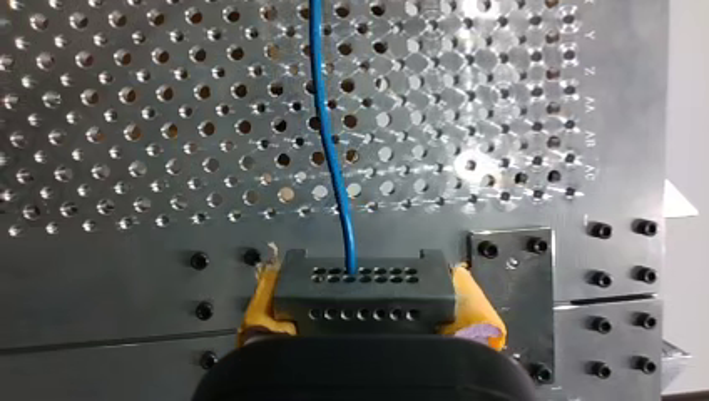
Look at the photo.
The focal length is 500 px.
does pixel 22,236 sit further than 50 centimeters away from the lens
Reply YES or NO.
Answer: NO.
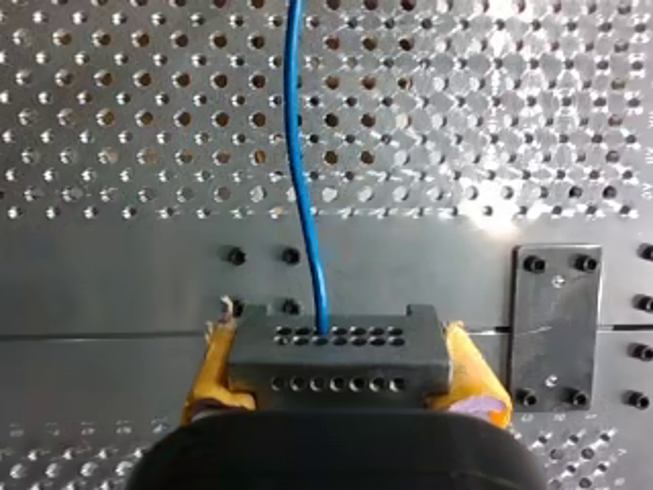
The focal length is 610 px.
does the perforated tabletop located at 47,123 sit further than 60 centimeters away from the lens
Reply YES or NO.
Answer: NO.
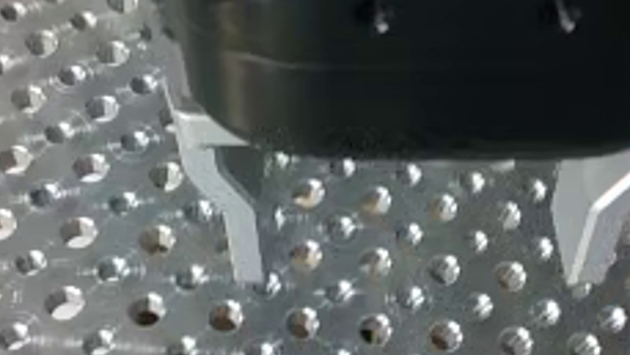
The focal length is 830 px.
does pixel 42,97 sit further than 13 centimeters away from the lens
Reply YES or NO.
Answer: YES.
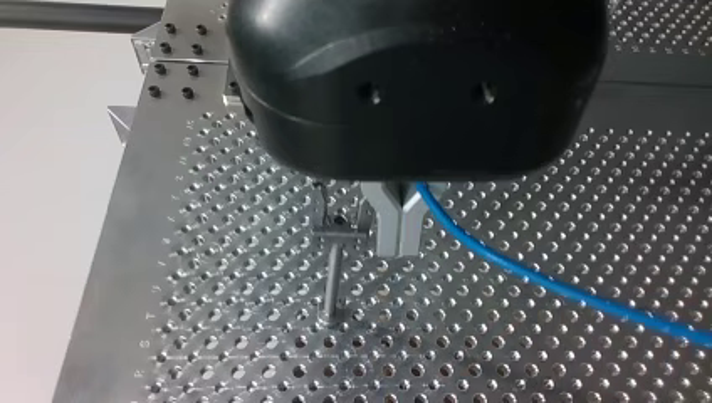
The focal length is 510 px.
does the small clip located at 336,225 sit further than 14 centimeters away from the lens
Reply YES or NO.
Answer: YES.
